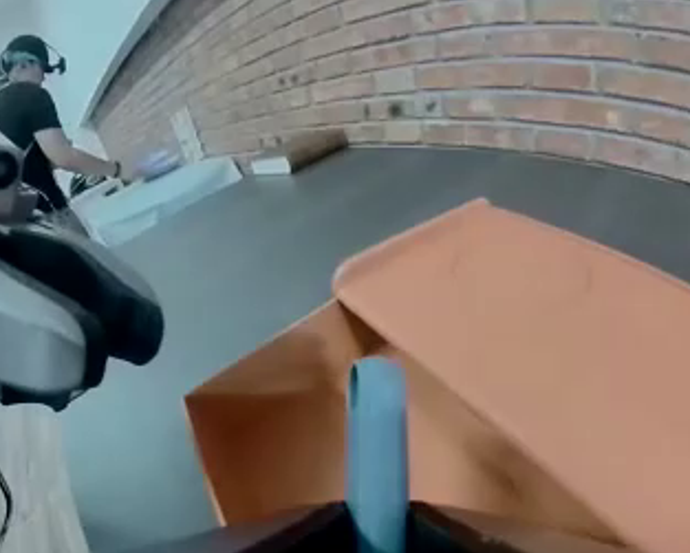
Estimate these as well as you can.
### How far does the surface at (406, 69) lie from the point of view of this shot? Measure in millimetres. Just the number.
670

### Could you estimate how far the orange box at (602, 380) is from the camera? Measure in millimetres. Just the number.
105

### What is the distance between the camera and the surface at (353, 261)? Measure in millimetres. Just the number.
200

